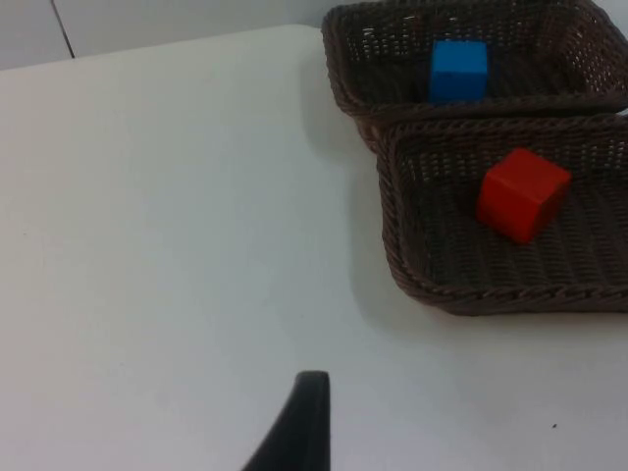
1. Measure the width of the red cube near <522, 193> from the image. In centimeters, please. Leave out the unit.
6.9
2. For the log: distance between the blue cube near <457, 70> and the red cube near <522, 193> (centimeters)? Leave out the unit.
16.0
3. Next: the red cube near <522, 193> or the blue cube near <457, 70>, which is closer to the camera?
red cube
